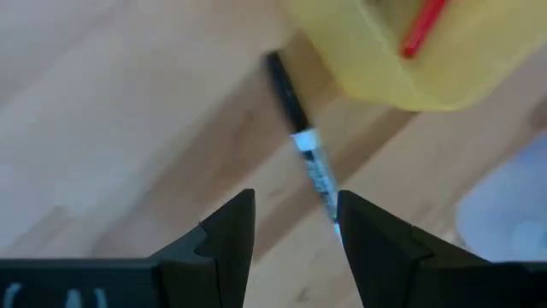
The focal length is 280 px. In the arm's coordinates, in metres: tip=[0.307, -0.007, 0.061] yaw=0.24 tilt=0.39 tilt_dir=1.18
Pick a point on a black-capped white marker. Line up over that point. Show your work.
Black-capped white marker: at (303, 146)
Spot straight below the gripper: (269, 185)
Offset right in the image: about 0.019 m
Offset up in the image: about 0.024 m
Image right, in the arm's axes = (cos(yaw), sin(yaw)) = (cos(0.24), sin(0.24)) = (0.971, 0.238)
Image up, in the arm's axes = (-sin(yaw), cos(yaw)) = (-0.238, 0.971)
Move = offset right * image right + offset up * image up = 0.019 * (0.971, 0.238) + 0.024 * (-0.238, 0.971) = (0.013, 0.028) m
Target = tip + move = (0.307, -0.007) + (0.013, 0.028) = (0.320, 0.021) m
Length of the move = sqrt(0.013^2 + 0.028^2) = 0.031 m
Lined up before moving (within 0.02 m)? 0.031 >= 0.02, so no
